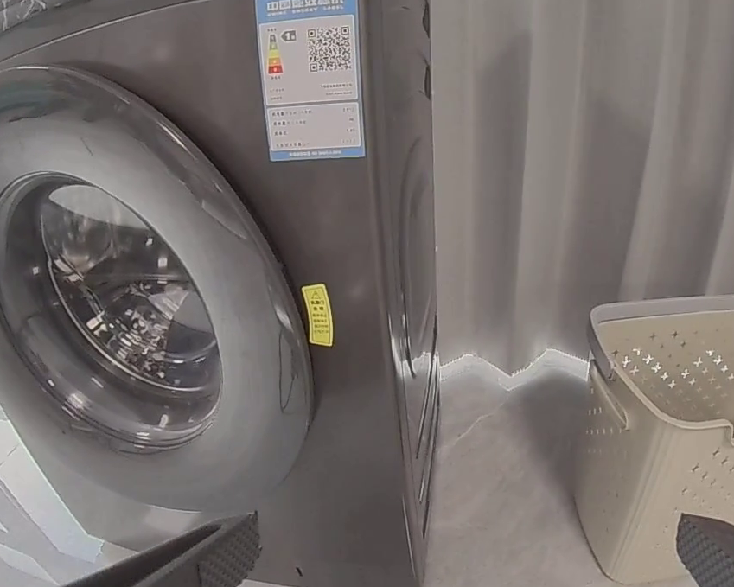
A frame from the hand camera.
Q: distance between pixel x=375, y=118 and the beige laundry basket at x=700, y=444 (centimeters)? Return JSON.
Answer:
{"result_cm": 42.8}
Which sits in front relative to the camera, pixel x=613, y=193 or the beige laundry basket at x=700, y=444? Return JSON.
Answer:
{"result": "beige laundry basket at x=700, y=444"}
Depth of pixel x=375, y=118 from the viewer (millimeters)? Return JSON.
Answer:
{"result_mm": 281}
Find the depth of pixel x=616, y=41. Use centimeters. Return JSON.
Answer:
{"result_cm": 65.6}
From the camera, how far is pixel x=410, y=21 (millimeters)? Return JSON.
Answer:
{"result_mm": 370}
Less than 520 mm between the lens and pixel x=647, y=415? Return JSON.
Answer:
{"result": true}
